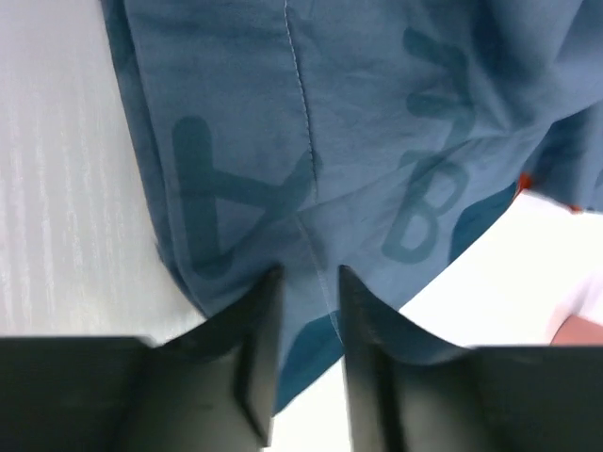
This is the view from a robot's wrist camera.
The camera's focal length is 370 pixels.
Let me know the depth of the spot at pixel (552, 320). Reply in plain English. Along the camera's viewing axis, the spot at pixel (552, 320) is 36.9 cm out.
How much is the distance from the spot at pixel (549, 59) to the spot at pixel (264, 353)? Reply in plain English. Measured in 3D, the distance from the spot at pixel (549, 59) to the spot at pixel (264, 353) is 15.0 cm.
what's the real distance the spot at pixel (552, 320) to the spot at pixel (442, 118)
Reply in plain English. As the crow flies, the spot at pixel (552, 320) to the spot at pixel (442, 118) is 32.1 cm.
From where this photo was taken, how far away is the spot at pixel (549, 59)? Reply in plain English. The spot at pixel (549, 59) is at a depth of 14.0 cm.
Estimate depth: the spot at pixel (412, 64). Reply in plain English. In this image, the depth of the spot at pixel (412, 64) is roughly 14.2 cm.
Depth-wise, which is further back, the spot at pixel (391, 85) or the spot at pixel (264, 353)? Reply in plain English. Between the spot at pixel (391, 85) and the spot at pixel (264, 353), the more distant from the lens is the spot at pixel (391, 85).
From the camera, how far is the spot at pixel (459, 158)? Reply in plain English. Seen from the camera, the spot at pixel (459, 158) lies at a depth of 17.7 cm.
